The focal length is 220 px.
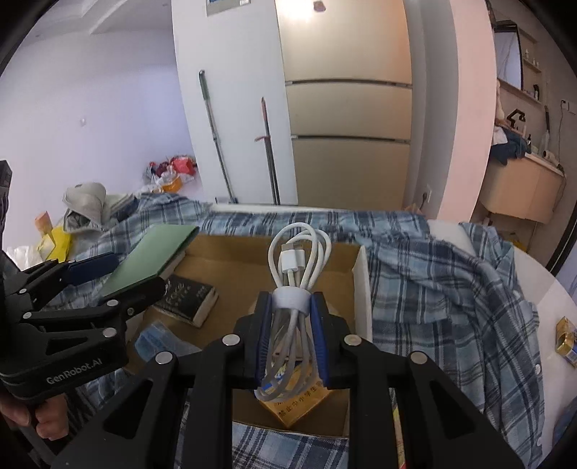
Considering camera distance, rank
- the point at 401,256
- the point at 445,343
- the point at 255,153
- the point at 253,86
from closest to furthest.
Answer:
1. the point at 445,343
2. the point at 401,256
3. the point at 253,86
4. the point at 255,153

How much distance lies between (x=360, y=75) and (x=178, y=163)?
254.0 centimetres

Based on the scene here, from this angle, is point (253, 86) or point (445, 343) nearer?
point (445, 343)

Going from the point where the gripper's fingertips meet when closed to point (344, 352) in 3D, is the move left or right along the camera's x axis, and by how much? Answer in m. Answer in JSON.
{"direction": "right", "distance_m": 0.020}

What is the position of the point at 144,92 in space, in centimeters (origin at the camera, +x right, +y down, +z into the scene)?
(-189.4, -196.3, 198.6)

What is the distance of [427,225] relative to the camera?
0.980 feet

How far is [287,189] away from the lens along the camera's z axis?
1.630 m

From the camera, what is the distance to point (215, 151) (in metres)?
1.558

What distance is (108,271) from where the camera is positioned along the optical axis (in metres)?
0.151

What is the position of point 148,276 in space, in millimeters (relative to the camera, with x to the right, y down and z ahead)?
(-99, 25, 135)

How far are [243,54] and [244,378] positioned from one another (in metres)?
1.615

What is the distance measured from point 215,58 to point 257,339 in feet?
5.561

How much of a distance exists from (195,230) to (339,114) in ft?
2.767

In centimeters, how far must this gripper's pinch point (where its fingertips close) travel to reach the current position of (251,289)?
12.0

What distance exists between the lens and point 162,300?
0.671ft

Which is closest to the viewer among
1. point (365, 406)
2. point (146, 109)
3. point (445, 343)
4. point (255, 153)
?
point (365, 406)

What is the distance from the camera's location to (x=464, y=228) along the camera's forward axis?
0.288 m

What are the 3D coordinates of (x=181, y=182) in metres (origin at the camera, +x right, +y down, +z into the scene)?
(-1.335, -0.735, 2.513)

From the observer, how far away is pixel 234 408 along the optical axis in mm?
138

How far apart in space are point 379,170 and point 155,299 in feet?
3.164

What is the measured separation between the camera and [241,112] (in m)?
1.321

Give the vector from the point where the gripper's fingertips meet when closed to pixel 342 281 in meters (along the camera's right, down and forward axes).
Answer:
(0.060, 0.008, 0.108)

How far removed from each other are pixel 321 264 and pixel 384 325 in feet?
0.383

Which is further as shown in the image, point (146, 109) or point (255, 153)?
point (146, 109)

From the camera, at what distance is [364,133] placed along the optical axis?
2.627ft

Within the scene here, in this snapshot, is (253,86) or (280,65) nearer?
(280,65)

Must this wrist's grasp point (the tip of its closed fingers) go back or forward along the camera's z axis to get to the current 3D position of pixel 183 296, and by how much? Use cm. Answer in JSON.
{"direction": "forward", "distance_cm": 7.9}
